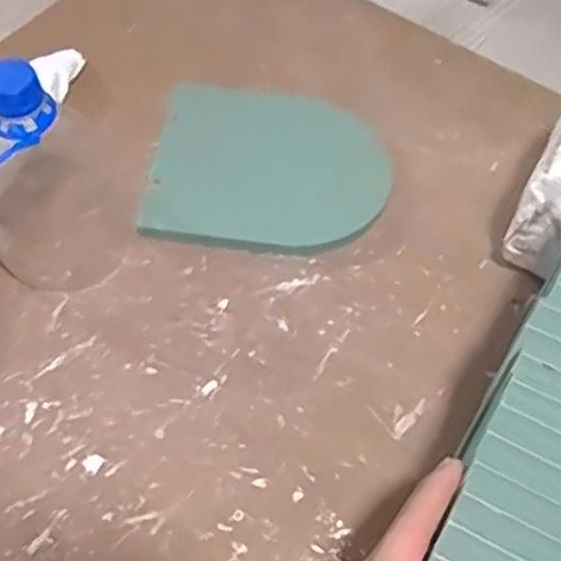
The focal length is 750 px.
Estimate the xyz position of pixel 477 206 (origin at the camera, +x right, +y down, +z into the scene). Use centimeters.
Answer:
(14.6, -5.4, 55.7)

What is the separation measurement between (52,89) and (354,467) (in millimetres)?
375

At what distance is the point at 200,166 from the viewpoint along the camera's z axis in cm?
54.9

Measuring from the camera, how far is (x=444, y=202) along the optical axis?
55.9cm

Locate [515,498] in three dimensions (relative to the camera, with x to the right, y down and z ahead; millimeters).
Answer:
(100, 93, 312)

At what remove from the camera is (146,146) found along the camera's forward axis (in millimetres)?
579

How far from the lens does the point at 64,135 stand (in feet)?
1.901

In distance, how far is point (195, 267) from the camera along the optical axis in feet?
1.716

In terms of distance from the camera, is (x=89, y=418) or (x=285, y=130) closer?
(x=89, y=418)

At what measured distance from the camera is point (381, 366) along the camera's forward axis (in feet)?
1.577

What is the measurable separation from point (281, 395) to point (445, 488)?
164 millimetres

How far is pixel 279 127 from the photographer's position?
561 mm

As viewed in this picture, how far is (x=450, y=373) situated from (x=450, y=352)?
0.051ft

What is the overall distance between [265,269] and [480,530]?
0.260 m

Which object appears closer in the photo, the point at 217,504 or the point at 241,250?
the point at 217,504

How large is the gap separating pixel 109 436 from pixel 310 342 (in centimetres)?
14.1

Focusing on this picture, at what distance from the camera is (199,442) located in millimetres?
448

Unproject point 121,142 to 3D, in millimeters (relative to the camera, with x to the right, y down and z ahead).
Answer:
(-122, -105, 582)

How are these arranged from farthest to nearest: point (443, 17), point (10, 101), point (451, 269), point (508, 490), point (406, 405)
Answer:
point (443, 17) > point (451, 269) > point (406, 405) > point (10, 101) > point (508, 490)

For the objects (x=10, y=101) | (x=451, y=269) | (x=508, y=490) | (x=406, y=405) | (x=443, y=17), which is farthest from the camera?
(x=443, y=17)

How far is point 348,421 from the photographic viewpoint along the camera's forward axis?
459mm

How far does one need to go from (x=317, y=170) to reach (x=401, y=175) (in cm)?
6.9

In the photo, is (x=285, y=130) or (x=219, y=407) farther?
(x=285, y=130)
